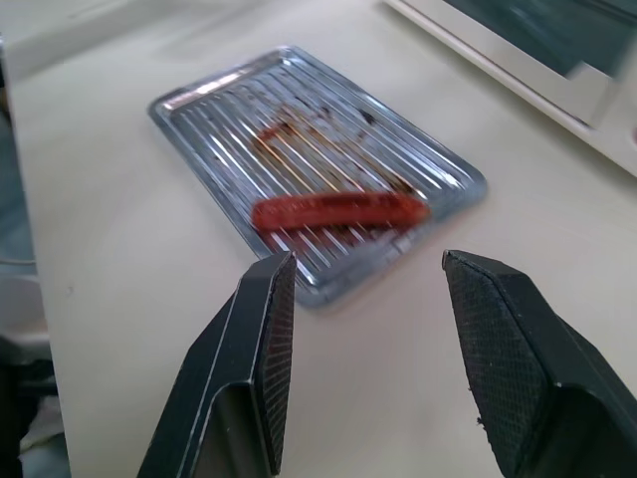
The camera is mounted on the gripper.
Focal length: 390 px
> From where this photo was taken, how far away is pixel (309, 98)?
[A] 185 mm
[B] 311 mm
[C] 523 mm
B
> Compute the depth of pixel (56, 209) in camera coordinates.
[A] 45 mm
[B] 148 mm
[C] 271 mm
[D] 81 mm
C
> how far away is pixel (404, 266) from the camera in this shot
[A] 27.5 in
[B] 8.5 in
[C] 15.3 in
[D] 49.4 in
B
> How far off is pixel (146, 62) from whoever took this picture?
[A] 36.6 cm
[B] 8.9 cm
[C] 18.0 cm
A
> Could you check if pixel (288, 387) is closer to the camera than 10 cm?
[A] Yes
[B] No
A
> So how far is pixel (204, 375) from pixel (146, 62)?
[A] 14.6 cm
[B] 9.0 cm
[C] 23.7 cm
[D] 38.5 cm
D
